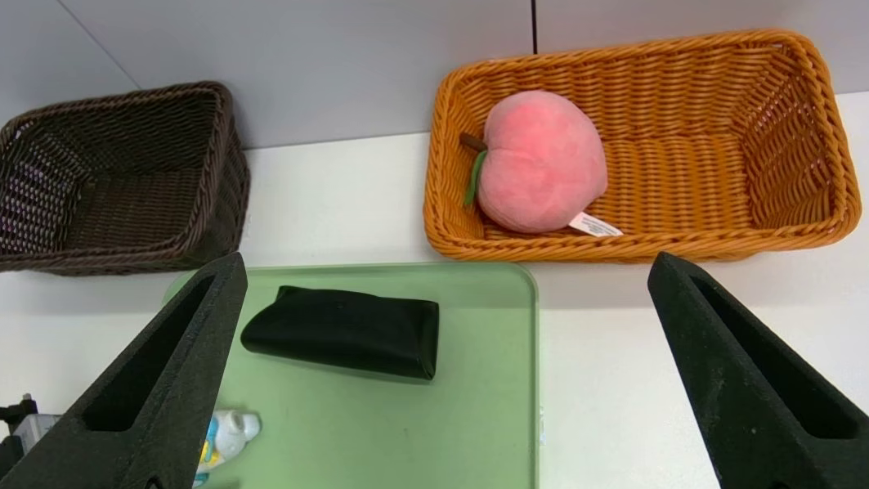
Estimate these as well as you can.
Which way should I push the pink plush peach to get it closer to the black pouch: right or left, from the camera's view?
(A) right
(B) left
B
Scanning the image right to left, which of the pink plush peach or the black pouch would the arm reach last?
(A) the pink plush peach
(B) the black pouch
B
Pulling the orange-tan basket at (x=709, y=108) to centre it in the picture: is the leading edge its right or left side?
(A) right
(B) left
B
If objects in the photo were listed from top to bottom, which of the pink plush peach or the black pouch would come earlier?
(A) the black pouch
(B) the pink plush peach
B
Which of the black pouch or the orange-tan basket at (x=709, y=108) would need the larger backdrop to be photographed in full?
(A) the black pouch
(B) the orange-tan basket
B
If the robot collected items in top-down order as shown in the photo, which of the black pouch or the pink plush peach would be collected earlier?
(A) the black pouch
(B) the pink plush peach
B
